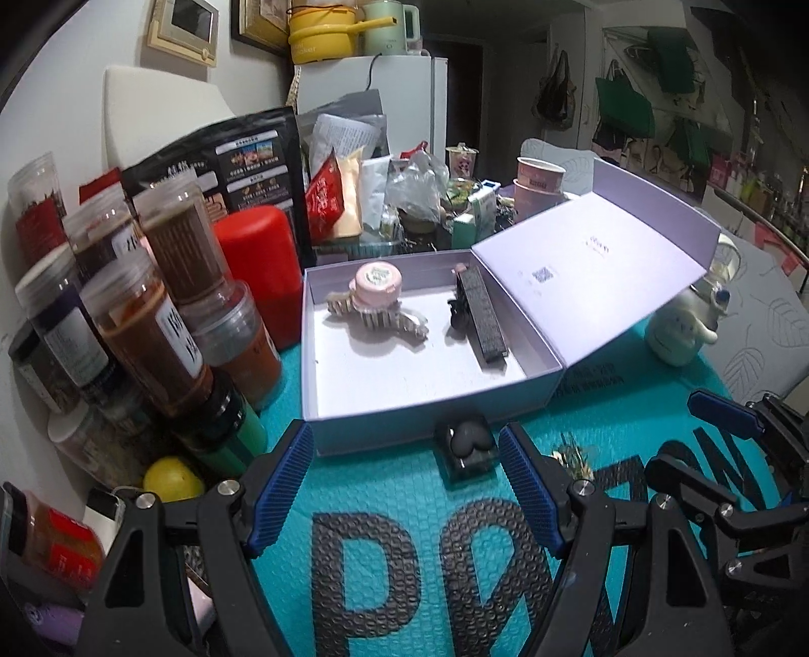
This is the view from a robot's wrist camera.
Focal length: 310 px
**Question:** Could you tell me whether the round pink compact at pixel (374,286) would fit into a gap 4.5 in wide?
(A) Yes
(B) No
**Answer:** (A)

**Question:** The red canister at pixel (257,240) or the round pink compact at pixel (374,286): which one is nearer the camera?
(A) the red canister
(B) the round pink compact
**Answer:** (A)

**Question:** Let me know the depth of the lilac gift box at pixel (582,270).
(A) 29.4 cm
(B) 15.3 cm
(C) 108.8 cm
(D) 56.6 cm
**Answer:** (A)

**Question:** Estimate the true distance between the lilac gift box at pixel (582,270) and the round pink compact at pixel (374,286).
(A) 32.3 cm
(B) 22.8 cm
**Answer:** (B)

